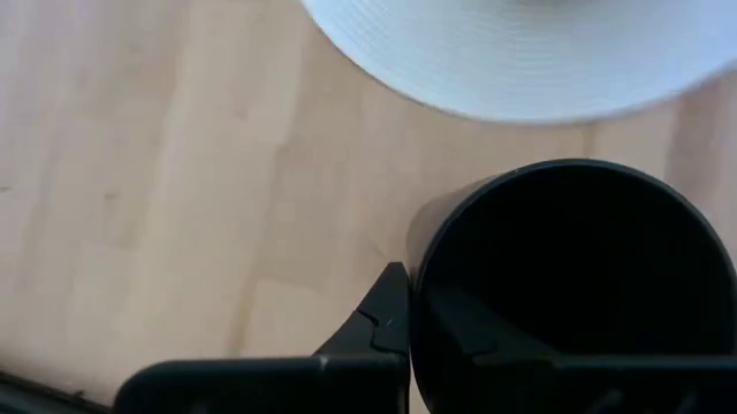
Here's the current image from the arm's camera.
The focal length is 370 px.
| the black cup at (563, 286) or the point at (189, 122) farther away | point at (189, 122) |
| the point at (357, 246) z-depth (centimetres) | 24.1 |
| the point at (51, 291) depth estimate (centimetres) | 26.8 |
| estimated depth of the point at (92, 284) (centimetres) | 26.5 |
